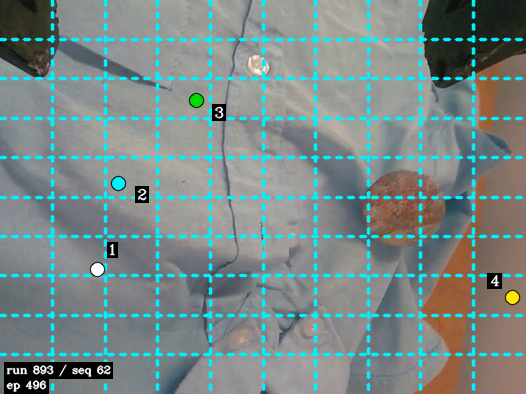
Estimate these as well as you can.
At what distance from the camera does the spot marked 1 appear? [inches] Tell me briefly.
About 5.4 in from the camera.
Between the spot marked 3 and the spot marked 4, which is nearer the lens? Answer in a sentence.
It's the spot marked 3.
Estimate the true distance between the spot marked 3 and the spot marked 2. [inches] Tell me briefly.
Around 2.0 in, point to point.
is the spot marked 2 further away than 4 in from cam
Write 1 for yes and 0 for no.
1
